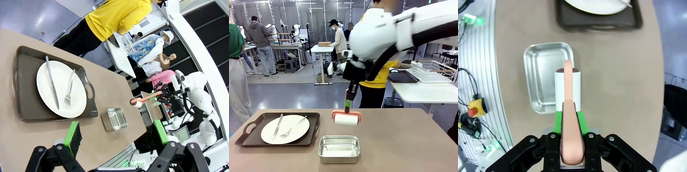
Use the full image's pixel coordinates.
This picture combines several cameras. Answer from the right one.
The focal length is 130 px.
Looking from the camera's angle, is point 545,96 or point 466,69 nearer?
point 545,96

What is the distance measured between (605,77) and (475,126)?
66.4cm

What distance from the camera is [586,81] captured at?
39.3 cm

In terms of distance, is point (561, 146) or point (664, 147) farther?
point (664, 147)

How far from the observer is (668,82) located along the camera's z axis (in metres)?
1.264

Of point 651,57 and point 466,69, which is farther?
point 466,69

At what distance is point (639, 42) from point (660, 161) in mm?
2082

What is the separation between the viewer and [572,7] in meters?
0.353

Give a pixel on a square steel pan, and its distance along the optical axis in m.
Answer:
(545, 75), 0.382 m

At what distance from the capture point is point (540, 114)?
40.1cm

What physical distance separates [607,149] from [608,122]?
1.122ft

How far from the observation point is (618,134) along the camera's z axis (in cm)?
43.0

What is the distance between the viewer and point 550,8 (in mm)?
352

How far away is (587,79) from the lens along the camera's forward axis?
392mm

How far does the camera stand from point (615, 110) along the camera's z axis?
414mm

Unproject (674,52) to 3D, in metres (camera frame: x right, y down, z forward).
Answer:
(1.257, -0.445, 1.210)

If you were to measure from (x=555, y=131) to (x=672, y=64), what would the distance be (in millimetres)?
1700

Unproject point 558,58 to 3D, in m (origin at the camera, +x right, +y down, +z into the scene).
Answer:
(-0.042, -0.089, 0.377)

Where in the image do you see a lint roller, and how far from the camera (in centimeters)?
(568, 88), 16.6 centimeters
